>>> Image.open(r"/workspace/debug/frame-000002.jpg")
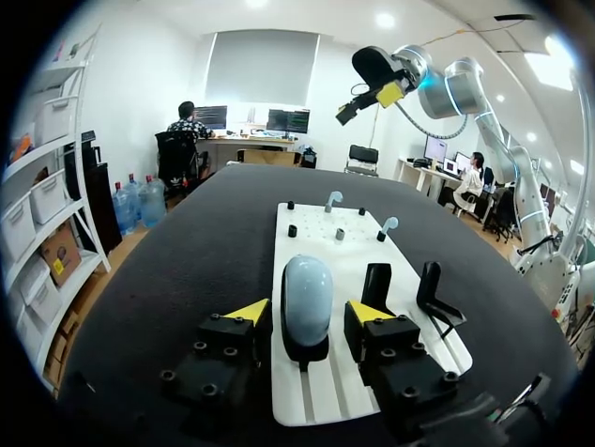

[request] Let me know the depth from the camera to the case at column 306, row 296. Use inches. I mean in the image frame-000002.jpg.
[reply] 3.4
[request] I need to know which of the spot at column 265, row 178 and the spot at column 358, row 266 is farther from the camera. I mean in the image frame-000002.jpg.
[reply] spot at column 265, row 178
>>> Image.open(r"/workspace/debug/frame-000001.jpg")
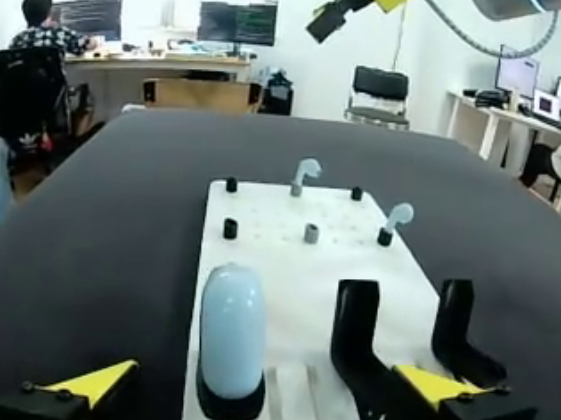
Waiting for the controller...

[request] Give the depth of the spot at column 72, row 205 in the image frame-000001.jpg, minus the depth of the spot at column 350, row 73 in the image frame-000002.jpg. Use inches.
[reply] -73.2
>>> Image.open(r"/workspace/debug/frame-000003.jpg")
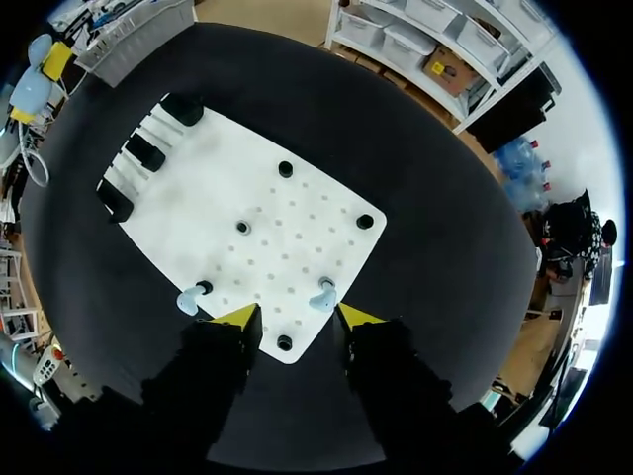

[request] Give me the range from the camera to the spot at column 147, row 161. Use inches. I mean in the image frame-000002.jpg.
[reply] 70.2
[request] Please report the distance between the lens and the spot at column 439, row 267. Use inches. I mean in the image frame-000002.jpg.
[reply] 5.6
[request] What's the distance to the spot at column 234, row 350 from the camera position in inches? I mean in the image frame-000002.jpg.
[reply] 2.5
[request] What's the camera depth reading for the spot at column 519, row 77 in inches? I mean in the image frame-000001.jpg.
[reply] 93.0
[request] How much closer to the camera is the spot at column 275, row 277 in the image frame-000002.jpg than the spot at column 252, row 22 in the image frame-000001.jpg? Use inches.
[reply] 86.3
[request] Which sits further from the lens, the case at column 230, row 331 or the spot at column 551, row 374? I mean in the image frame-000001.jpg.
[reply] spot at column 551, row 374
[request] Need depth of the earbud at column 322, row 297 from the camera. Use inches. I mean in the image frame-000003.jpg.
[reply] 5.4
